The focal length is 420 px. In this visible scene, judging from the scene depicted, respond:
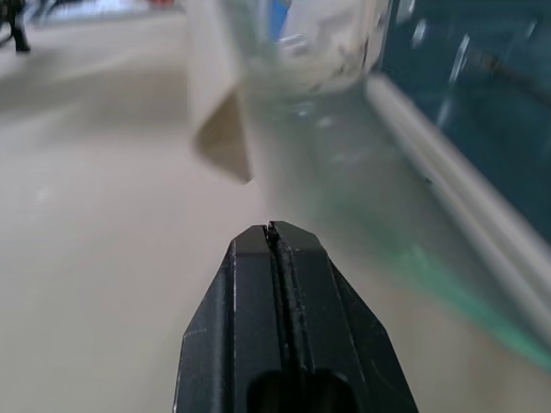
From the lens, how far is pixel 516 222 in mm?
176

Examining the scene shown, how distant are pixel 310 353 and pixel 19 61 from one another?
45.5 cm

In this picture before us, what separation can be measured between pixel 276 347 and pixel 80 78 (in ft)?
1.271

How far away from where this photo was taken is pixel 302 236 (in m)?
0.084

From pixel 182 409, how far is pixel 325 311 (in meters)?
0.025

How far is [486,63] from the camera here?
1.023ft

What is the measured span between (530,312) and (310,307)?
0.510ft

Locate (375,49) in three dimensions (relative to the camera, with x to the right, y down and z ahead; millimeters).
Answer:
(68, -107, 289)

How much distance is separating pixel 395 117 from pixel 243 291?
210 millimetres

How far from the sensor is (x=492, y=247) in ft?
0.589

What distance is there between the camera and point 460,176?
20.1 cm

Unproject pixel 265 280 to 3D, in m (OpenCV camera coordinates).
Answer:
(-0.002, 0.012, 0.070)

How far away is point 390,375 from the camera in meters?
0.060

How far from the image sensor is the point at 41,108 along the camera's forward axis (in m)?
0.332

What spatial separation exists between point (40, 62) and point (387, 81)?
33.1 cm

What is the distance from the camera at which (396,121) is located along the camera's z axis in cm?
25.0

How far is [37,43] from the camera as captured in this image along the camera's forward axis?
1.425ft

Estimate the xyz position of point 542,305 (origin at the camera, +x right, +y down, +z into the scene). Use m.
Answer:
(0.097, 0.036, 0.159)
